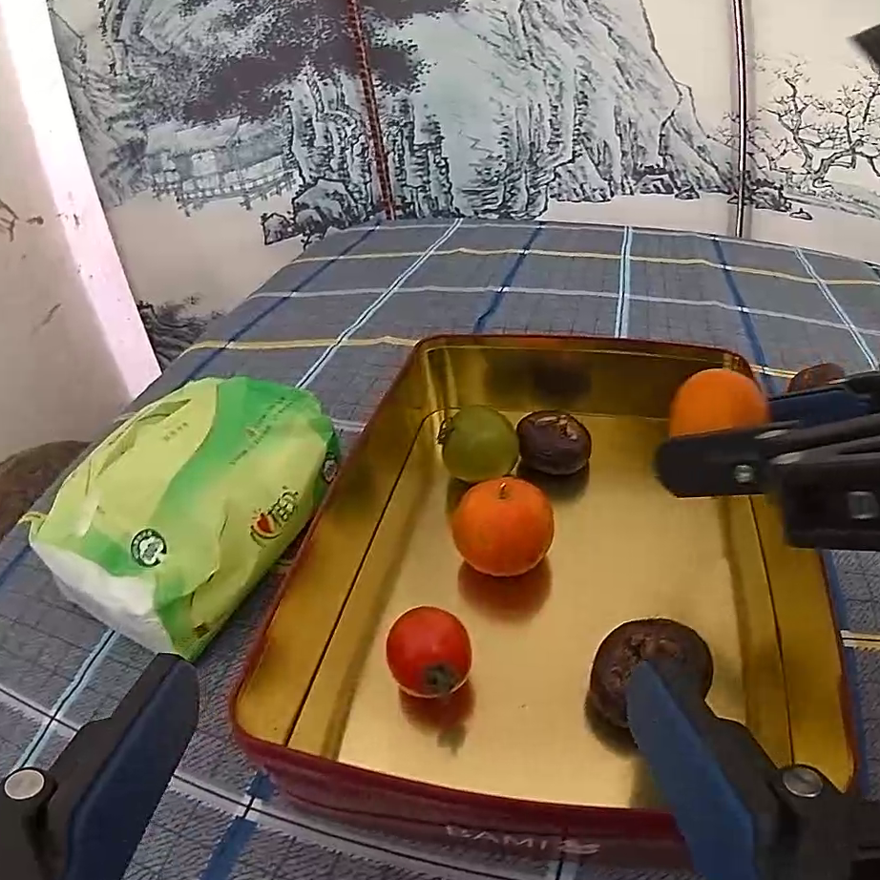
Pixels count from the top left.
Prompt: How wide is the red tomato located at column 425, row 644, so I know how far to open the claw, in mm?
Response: Roughly 28 millimeters.

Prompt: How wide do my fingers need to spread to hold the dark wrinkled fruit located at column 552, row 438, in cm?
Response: About 3.6 centimeters across.

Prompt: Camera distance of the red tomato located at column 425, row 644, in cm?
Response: 18.6 centimeters from the camera.

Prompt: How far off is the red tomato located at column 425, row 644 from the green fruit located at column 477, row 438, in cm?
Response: It comes to 11.5 centimeters.

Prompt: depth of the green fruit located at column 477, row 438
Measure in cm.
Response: It's 26.9 centimeters away.

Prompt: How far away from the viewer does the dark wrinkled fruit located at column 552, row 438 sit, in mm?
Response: Looks like 276 millimeters.

